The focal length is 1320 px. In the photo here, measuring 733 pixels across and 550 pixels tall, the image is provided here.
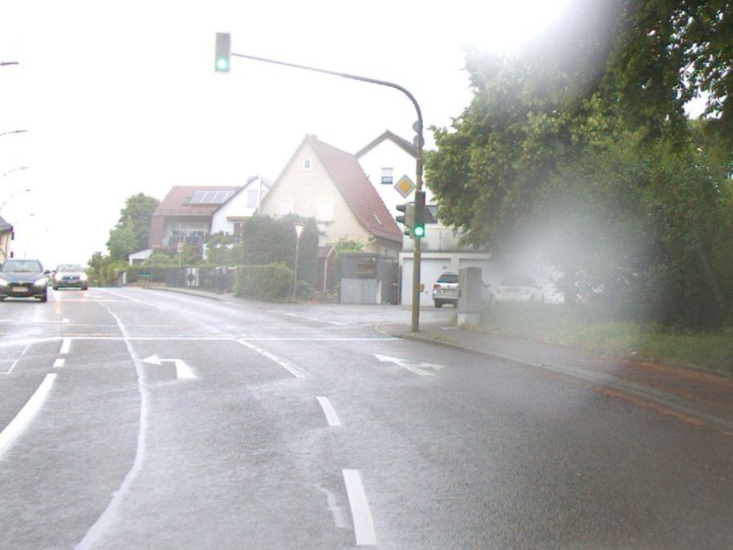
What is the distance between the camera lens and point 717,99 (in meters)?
24.4

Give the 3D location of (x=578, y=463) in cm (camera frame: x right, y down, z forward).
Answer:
(167, 142, 1031)

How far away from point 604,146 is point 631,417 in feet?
71.9

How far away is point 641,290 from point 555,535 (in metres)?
18.7

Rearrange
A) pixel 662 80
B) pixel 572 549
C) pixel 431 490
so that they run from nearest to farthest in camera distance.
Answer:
1. pixel 572 549
2. pixel 431 490
3. pixel 662 80

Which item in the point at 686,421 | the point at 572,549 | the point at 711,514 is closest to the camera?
the point at 572,549

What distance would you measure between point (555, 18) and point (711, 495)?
1293cm

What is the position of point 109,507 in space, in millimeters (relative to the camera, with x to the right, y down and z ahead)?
(-1660, 1443, 8857)

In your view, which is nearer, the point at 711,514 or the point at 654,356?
the point at 711,514

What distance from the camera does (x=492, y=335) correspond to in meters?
27.8

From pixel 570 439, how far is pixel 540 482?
7.72 feet

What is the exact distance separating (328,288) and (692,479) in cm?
5307

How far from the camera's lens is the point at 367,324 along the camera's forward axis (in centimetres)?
3429

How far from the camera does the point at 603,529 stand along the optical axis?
25.9 feet

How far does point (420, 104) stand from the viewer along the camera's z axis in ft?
108

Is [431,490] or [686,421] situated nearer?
[431,490]

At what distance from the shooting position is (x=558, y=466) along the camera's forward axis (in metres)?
10.2

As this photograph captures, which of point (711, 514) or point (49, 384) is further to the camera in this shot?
point (49, 384)

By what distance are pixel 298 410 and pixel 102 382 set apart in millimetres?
4195

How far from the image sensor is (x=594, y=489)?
30.2 feet

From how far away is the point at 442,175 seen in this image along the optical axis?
124 feet

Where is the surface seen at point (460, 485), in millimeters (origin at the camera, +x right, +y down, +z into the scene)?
(675, 1432, 9395)

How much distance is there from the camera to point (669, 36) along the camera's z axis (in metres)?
24.3
